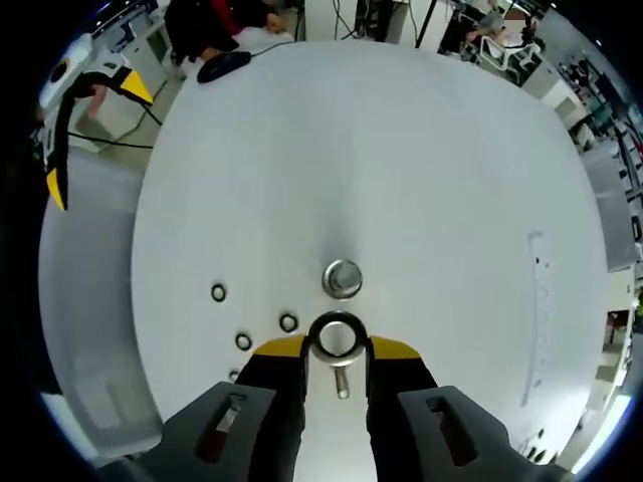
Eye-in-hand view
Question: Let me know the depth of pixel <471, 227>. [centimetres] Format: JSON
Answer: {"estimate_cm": 20.8}

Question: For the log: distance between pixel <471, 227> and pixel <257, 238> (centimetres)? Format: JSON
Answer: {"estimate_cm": 23.8}

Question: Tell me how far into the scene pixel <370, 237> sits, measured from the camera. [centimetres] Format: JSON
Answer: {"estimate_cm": 20.6}

